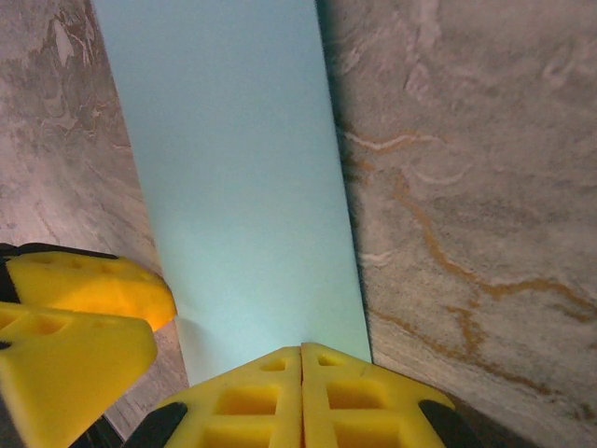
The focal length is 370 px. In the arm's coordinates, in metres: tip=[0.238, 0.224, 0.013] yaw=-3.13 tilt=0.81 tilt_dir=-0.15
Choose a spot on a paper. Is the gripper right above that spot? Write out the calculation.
Paper: at (220, 79)
Where the gripper would land: (307, 360)
Error right in the picture ≈ -0.024 m
Error up in the picture ≈ 0.068 m
Picture right, in the arm's axes = (cos(yaw), sin(yaw)) = (cos(-3.13), sin(-3.13)) = (-1.000, -0.012)
Picture up, in the arm's axes = (-sin(yaw), cos(yaw)) = (0.012, -1.000)
Move = error right × picture right + error up × picture up = -0.024 × (-1.000, -0.012) + 0.068 × (0.012, -1.000) = (0.025, -0.068) m
Goal = tip + move = (0.238, 0.224) + (0.025, -0.068) = (0.263, 0.156) m
Distance to move = √(0.025² + (-0.068)²) = 0.072 m
Lined up (within 0.02 m)? 0.072 ≥ 0.02, so no
